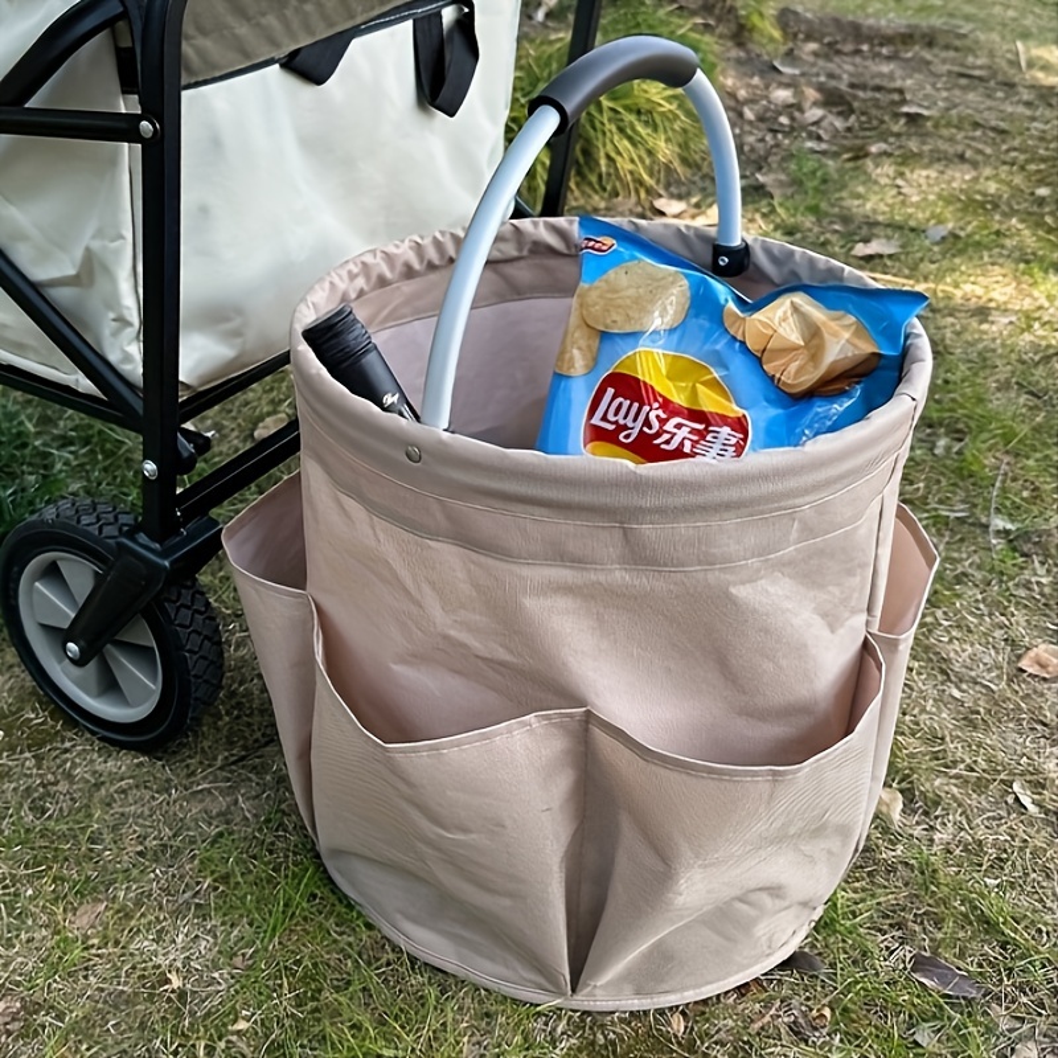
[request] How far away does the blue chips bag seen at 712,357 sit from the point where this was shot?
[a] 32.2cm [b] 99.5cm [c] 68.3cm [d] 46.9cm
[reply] [b]
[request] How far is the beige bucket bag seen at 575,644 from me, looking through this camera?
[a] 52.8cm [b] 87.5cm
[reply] [b]
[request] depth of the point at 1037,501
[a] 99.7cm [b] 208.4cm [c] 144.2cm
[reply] [c]
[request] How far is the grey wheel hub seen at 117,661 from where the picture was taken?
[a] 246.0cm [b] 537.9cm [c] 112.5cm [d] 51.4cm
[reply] [c]
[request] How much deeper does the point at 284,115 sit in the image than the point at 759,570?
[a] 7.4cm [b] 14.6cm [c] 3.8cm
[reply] [b]
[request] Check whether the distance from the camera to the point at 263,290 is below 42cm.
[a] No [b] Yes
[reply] [a]
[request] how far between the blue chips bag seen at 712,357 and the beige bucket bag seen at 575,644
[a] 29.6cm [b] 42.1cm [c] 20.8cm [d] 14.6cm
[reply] [c]
